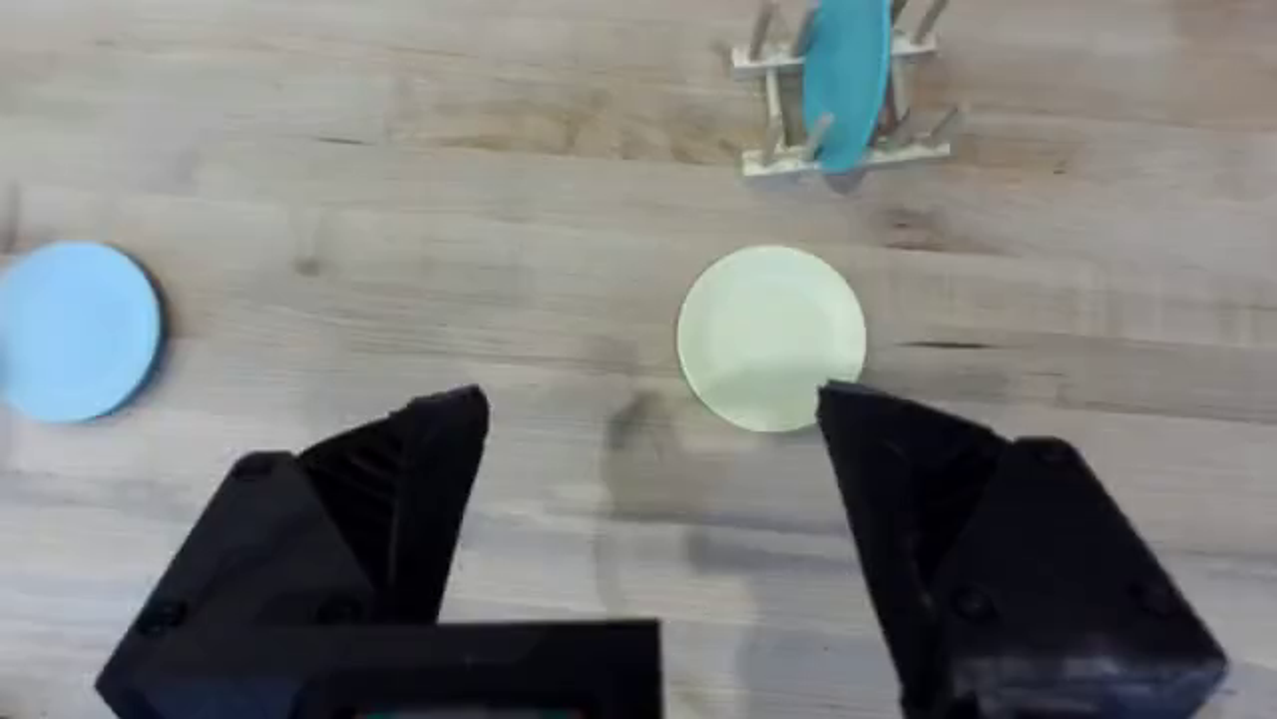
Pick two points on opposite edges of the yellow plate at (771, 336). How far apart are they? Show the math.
True size ≈ 11.4 cm
Opposite edges: (703, 402), (835, 271)
Size in the image = √((835 - 703)² + (402 - 271)²) = 186 px
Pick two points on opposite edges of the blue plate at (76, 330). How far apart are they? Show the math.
True size ≈ 11.5 cm
Opposite edges: (84, 242), (84, 422)
Size in the image = 422 - 242 = 180 px
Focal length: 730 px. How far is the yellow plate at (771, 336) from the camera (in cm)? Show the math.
Depth = focal length · true size / size in the image = 730 · 11.4 / 186 = 44.7 cm
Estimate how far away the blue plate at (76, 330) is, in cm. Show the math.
Depth = focal length · true size / size in the image = 730 · 11.5 / 180 = 46.6 cm
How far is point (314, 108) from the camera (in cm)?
47.6
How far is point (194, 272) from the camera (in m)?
0.469
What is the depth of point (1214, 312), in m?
0.448
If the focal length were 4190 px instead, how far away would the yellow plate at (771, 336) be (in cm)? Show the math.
Depth = focal length · true size / size in the image = 4190 · 11.4 / 186 = 256.8 cm
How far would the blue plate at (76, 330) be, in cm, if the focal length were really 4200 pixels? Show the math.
Depth = focal length · true size / size in the image = 4200 · 11.5 / 180 = 268.3 cm
